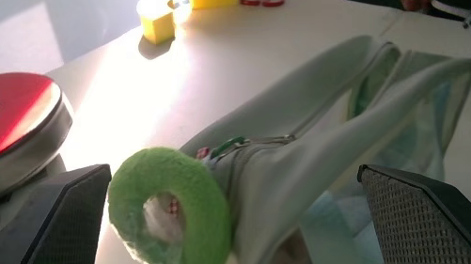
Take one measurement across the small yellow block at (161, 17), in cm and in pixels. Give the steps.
Actual size ~ 5.4 cm
Edges: (141, 19), (173, 17)
Size in pixels = sqrt((173 - 141)**2 + (19 - 17)**2) = 32 px
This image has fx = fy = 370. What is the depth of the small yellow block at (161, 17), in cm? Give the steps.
Depth = focal length * actual size / size in pixels = 370 * 5.4 / 32 = 62.4 cm
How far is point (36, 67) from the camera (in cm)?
77.5
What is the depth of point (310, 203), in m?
0.174
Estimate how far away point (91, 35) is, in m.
0.847
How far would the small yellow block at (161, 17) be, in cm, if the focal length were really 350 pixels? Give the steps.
Depth = focal length * actual size / size in pixels = 350 * 5.4 / 32 = 59.1 cm
